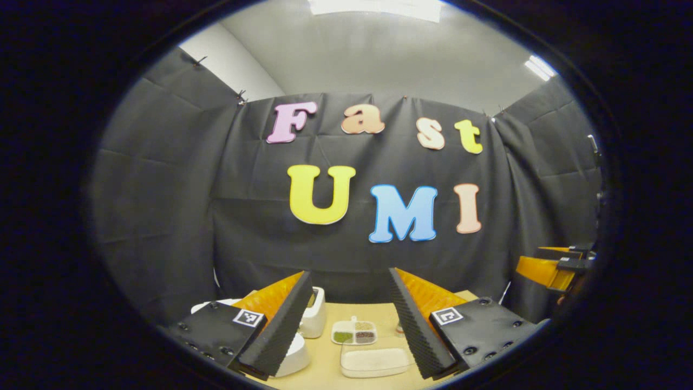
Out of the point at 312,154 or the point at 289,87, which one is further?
the point at 289,87

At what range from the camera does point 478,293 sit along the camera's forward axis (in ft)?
1.99

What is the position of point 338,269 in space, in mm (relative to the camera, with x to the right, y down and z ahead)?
(-50, 392, 786)

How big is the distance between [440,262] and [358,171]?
68.8 cm

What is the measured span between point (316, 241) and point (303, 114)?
2.608 ft

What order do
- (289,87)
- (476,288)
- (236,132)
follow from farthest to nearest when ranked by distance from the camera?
(289,87)
(236,132)
(476,288)

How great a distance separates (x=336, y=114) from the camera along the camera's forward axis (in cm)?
86.3

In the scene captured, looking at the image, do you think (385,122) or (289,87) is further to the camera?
(289,87)

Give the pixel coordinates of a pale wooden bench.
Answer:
(325, 368)

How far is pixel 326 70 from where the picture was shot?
5.402 ft

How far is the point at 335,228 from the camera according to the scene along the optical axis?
2.632 feet

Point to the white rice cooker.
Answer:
(292,355)

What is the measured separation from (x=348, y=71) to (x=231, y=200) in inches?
84.13

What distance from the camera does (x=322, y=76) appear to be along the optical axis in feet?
5.75

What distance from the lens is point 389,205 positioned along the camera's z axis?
795mm

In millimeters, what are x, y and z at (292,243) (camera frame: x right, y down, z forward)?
(-278, 248, 799)

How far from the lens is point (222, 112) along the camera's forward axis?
735mm

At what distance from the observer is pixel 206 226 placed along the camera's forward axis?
69.2 centimetres

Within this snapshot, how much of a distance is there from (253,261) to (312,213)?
46.7 centimetres
